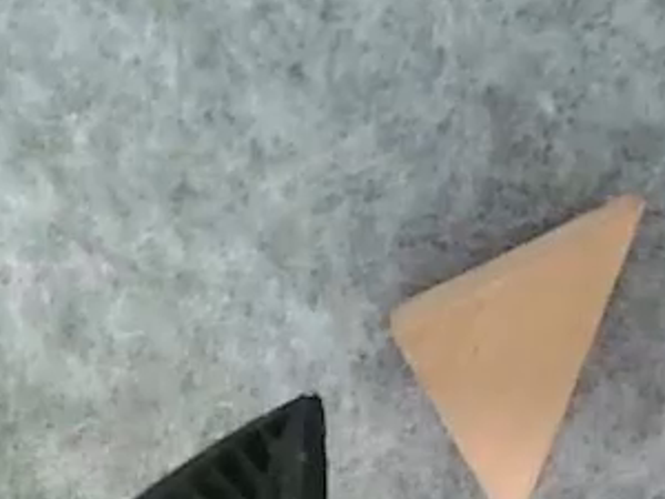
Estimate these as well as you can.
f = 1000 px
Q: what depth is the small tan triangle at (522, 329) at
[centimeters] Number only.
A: 12.3
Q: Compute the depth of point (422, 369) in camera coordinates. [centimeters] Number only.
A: 12.5
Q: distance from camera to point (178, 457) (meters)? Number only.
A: 0.138
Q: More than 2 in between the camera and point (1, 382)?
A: yes
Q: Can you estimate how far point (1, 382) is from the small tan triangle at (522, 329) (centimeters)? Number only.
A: 6.9
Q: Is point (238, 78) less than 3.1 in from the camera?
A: no
